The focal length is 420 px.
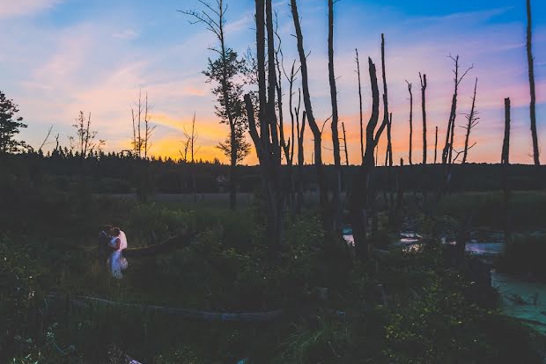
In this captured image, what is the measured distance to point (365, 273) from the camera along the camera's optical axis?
8979 millimetres

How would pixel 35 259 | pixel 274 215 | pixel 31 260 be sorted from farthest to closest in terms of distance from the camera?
pixel 274 215 → pixel 35 259 → pixel 31 260

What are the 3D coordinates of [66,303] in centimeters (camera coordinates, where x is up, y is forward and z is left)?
(-175, 579, 297)

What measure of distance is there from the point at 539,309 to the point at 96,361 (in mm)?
7689

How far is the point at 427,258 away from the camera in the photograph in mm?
10260

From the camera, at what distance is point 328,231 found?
11158 millimetres

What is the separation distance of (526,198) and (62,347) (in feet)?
87.2

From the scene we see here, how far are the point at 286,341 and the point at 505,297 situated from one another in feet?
18.0

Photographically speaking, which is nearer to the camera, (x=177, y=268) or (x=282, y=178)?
(x=177, y=268)

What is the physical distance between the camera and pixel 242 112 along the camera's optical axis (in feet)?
82.0

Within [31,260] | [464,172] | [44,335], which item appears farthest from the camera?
[464,172]

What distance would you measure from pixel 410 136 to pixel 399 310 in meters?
26.7

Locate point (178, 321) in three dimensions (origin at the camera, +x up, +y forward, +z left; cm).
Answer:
(-212, 630, 145)

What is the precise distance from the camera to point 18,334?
15.2ft

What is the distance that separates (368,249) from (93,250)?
21.5ft

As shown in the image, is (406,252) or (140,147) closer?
(406,252)

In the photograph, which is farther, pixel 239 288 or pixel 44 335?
pixel 239 288

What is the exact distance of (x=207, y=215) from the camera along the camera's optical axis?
14137 mm

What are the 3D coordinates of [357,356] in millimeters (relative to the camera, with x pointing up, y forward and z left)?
(-2098, 5157, -1006)

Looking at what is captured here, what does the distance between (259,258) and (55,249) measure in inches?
192

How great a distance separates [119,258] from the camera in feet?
28.1

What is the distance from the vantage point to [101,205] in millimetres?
11811

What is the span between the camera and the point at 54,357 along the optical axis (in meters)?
4.46
